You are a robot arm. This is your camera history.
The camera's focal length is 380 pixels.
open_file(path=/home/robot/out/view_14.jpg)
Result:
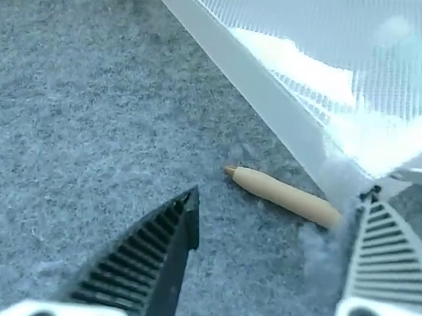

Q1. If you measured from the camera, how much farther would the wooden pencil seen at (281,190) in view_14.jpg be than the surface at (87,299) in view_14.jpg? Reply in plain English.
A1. by 3.6 inches

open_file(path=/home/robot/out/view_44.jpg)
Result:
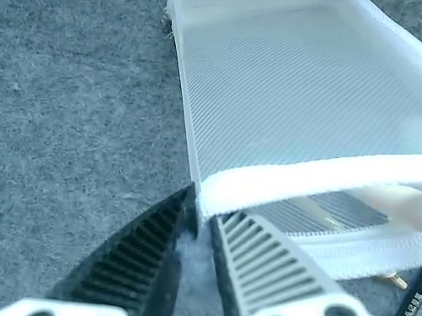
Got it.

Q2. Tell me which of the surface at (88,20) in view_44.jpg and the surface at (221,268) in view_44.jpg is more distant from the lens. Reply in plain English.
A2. That's the surface at (88,20) in view_44.jpg.

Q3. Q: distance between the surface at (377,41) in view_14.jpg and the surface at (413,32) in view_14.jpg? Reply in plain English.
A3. It's about 0.8 inches.

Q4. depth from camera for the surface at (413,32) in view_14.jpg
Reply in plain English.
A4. Estimated at 7.7 inches.

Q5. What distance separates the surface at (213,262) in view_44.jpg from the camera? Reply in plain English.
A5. About 4.5 inches from the camera.

